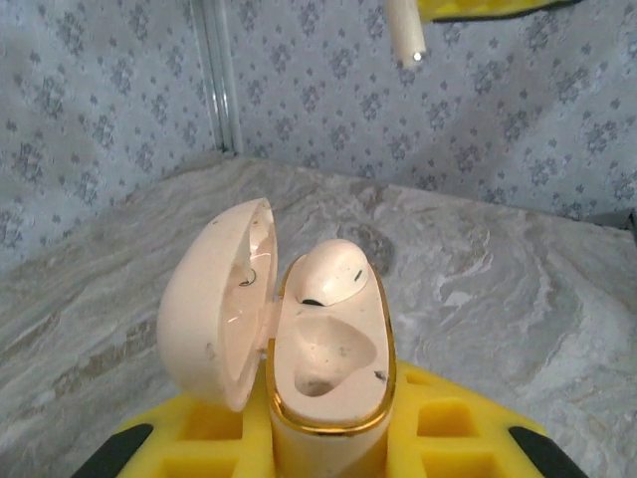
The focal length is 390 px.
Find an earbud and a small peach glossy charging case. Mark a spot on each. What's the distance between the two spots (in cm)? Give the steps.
Earbud: at (334, 271), depth ≈ 8.1 cm
Small peach glossy charging case: at (321, 331), depth ≈ 7.3 cm
Difference in the image plane ≈ 1.1 cm
Depth difference = 8.1 - 7.3 = 0.8 cm
Straight-line distance = √(difference in the image plane² + depth difference²) = √(1.1² + 0.8²) = 1.4 cm
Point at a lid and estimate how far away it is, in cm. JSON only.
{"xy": [215, 309], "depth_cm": 5.6}
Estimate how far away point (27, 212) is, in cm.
49.6
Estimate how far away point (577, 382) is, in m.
0.341
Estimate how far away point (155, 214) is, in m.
0.569
